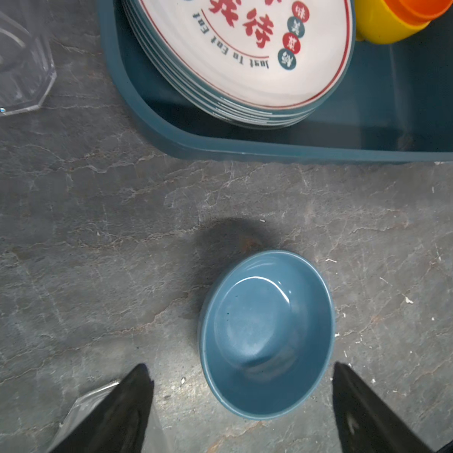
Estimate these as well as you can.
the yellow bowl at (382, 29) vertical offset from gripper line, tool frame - Up: 14.3 centimeters
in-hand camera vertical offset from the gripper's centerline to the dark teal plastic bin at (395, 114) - Up: 6.8 centimeters
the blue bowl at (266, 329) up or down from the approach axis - Down
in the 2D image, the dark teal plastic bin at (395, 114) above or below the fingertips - Above
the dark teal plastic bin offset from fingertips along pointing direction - 28.1 centimeters
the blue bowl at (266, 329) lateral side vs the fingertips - Right
